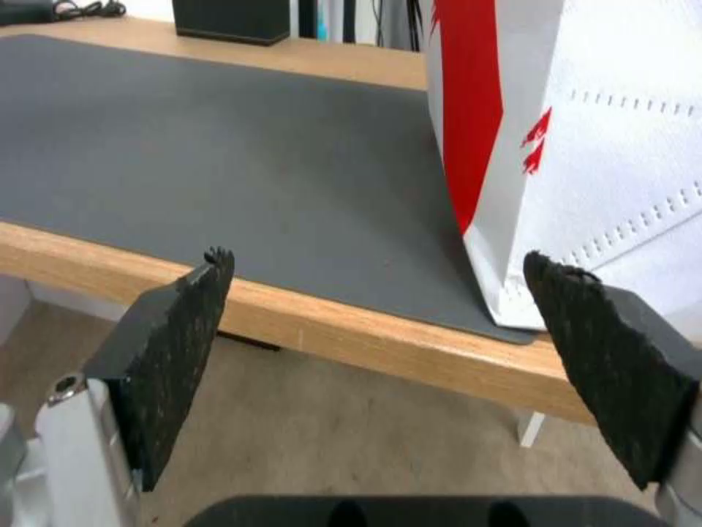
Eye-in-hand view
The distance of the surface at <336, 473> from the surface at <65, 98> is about 33.8 in.
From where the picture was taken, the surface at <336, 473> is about 38.4 in away.
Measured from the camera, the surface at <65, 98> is 16.9 in away.
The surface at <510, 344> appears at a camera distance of 8.8 in.
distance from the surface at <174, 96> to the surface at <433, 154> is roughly 13.2 in
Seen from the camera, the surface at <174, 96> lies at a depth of 18.0 in.
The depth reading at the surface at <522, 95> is 7.0 in.
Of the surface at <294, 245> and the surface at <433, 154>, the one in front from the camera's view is the surface at <294, 245>.
